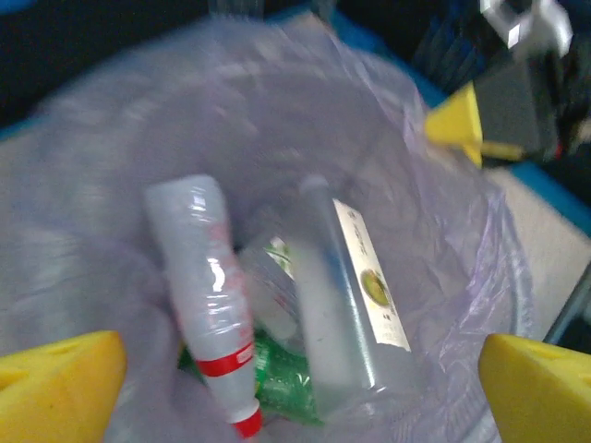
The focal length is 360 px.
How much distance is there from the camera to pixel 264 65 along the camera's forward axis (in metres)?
0.229

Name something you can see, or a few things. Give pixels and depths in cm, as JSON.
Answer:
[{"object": "bin", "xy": [92, 185], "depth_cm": 18.8}]

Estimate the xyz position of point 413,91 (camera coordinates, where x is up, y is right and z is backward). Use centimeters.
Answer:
(8.3, 7.6, -23.0)

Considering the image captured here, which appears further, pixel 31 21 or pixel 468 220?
pixel 31 21

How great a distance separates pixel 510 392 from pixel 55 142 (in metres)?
0.208

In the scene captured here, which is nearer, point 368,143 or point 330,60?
point 330,60

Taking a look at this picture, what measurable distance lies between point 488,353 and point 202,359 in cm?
20.6

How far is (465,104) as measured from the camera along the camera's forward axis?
0.714 ft

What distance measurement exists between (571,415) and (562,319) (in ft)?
1.924

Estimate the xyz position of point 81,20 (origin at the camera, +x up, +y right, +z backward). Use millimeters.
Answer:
(277, -295, -491)

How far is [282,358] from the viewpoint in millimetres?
310

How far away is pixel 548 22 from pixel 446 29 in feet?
1.571

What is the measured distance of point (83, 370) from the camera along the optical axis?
3.05 inches

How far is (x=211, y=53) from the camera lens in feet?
0.733

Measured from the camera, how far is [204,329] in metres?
0.247

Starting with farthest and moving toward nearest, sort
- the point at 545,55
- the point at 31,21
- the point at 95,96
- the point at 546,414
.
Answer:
the point at 31,21 > the point at 545,55 > the point at 95,96 > the point at 546,414

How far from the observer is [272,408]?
300 millimetres

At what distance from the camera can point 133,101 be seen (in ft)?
0.668
